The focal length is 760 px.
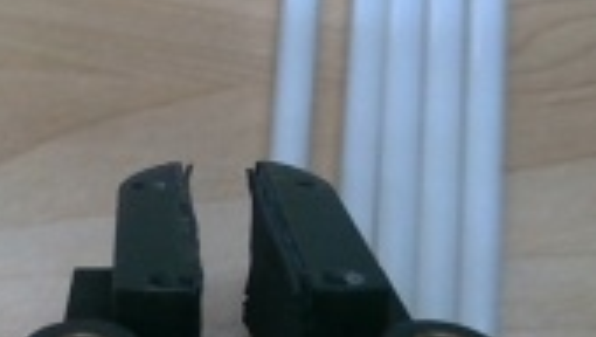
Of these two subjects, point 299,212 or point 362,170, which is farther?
point 362,170

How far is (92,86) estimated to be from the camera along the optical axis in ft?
0.448

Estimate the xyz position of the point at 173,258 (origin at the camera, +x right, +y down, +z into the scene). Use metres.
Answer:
(-0.013, 0.009, 0.078)

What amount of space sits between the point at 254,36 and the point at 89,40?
0.031m

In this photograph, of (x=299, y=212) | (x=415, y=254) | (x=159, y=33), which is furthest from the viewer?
(x=159, y=33)

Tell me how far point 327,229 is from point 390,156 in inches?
2.00

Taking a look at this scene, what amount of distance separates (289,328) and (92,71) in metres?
0.081

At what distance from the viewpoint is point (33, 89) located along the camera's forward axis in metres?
0.135

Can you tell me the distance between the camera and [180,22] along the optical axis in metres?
0.146

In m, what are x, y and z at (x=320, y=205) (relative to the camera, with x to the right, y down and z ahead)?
(0.002, 0.004, 0.085)

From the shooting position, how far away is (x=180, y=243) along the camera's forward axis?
80mm

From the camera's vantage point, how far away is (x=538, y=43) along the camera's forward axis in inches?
5.86

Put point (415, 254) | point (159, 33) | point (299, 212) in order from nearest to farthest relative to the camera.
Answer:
point (299, 212) → point (415, 254) → point (159, 33)

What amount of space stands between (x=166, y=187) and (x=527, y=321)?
6.1 cm

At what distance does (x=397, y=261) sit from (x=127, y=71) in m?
0.059

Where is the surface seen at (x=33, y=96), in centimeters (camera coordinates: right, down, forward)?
(-4.9, -1.3, 13.4)

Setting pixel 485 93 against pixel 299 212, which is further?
pixel 485 93

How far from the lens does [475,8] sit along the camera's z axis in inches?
5.73

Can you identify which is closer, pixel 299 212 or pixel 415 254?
pixel 299 212

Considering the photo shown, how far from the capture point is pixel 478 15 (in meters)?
0.145

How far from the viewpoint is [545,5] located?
0.154 meters

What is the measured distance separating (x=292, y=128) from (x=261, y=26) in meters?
0.025

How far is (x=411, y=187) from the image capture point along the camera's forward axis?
12.7 centimetres
